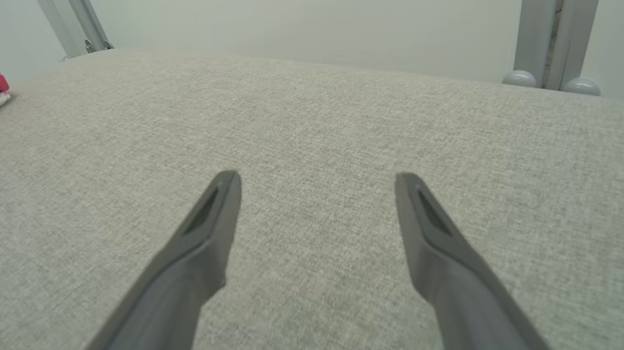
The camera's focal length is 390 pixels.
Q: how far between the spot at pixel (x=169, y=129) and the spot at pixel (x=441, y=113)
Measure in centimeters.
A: 19.3
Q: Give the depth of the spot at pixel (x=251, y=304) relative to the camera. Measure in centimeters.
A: 14.9
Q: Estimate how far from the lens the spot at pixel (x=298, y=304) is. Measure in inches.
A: 5.7
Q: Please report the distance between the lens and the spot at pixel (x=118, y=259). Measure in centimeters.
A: 18.3
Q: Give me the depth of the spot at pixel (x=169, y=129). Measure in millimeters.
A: 289
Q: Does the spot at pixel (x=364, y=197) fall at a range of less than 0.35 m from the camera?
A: Yes
